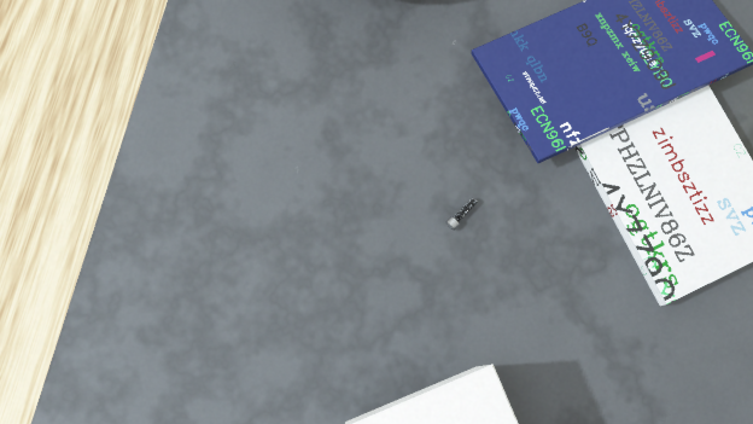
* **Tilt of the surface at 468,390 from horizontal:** 0°
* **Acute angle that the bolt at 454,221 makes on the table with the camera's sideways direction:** 46°
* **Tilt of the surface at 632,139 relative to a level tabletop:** 0°
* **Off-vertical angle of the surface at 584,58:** 80°
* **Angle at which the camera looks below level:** 78°
